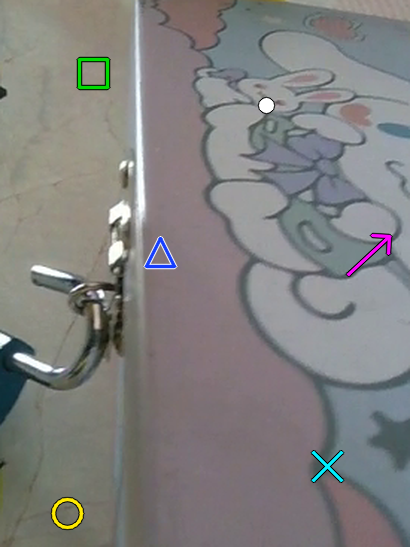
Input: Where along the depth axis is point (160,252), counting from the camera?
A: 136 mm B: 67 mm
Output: B
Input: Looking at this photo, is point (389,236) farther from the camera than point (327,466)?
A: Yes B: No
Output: A
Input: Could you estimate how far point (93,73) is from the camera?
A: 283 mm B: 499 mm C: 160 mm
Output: A
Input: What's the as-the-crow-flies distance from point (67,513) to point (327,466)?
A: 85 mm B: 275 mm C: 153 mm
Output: A
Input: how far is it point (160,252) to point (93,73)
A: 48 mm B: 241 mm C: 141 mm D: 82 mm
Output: B
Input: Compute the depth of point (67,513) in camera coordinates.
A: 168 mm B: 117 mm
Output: B
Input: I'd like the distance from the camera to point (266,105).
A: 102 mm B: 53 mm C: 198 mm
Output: A
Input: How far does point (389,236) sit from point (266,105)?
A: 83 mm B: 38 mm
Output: B
